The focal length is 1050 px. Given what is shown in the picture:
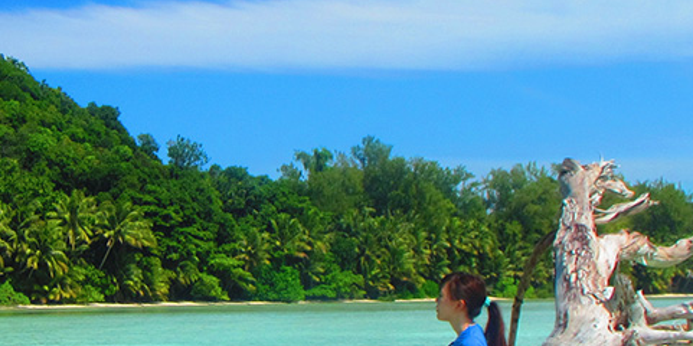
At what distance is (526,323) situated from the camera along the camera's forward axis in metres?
35.4

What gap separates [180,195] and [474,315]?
150ft

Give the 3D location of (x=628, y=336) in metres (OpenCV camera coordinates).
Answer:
(1.78, 1.04, 6.82)

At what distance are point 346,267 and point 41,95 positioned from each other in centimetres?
2596

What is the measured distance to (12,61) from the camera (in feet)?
237

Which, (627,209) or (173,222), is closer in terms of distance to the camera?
(627,209)

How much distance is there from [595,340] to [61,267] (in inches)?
1507

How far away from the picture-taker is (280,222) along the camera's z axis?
178ft

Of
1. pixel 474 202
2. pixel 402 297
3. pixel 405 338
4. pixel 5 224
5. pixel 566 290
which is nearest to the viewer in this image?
pixel 566 290

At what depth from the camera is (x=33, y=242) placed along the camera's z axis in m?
42.0

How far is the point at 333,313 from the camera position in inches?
1739

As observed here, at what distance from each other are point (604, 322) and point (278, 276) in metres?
47.2

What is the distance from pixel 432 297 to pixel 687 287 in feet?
59.0

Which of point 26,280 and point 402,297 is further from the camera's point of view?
point 402,297

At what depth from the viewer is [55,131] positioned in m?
55.4

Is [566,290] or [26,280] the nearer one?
[566,290]

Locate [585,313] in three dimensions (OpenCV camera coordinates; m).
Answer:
(1.59, 0.94, 7.16)

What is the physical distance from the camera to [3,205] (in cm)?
4247

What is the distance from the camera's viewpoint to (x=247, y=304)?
50.7m

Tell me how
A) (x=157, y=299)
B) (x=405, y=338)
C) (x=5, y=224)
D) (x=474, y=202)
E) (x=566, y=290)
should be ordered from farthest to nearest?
(x=474, y=202) > (x=157, y=299) > (x=5, y=224) > (x=405, y=338) > (x=566, y=290)

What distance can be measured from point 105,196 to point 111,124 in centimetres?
1973

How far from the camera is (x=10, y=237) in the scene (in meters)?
40.9

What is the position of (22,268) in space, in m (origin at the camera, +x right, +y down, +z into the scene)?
(-13.49, 3.97, 42.40)
